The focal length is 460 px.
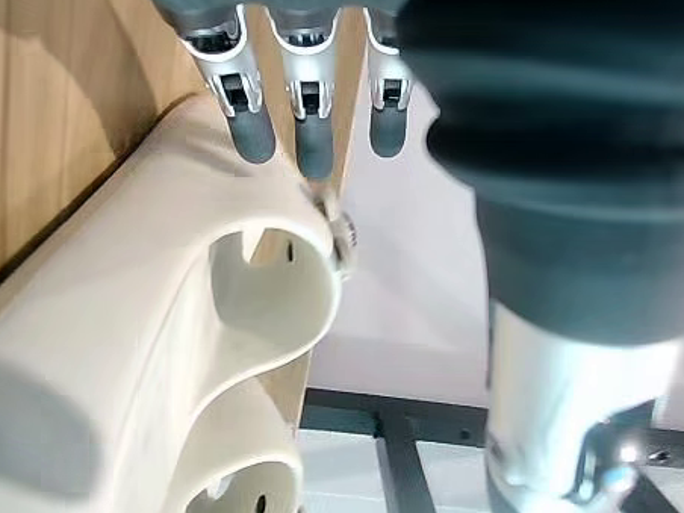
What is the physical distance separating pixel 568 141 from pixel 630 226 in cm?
1.2

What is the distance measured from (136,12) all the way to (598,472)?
153mm

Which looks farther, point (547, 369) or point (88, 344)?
point (88, 344)

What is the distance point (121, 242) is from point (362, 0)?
7.6cm

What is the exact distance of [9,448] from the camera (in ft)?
0.238

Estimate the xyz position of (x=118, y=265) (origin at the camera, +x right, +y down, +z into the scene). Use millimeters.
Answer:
(-51, 2, 105)

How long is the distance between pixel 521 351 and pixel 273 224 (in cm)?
9.1

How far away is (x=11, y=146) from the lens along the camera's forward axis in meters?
0.088

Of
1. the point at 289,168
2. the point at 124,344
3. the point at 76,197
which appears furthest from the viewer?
the point at 289,168

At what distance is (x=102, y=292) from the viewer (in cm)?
9.8

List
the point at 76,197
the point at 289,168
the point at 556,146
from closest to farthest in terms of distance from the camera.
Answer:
the point at 556,146 → the point at 76,197 → the point at 289,168

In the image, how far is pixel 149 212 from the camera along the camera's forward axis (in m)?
0.115

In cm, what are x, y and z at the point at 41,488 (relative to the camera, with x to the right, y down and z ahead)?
(-4.6, 3.5, 7.2)

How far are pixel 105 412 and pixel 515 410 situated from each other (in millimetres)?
72

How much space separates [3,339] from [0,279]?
2.0cm

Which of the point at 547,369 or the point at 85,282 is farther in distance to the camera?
the point at 85,282

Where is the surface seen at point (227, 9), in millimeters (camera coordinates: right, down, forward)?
(-21, -46, 84)

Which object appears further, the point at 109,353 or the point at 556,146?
the point at 109,353

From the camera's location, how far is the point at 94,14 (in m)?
0.105

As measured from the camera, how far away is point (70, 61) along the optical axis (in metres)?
0.101

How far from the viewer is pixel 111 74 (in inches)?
4.80

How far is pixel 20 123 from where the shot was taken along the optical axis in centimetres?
8.9

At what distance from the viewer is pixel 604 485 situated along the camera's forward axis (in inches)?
3.02
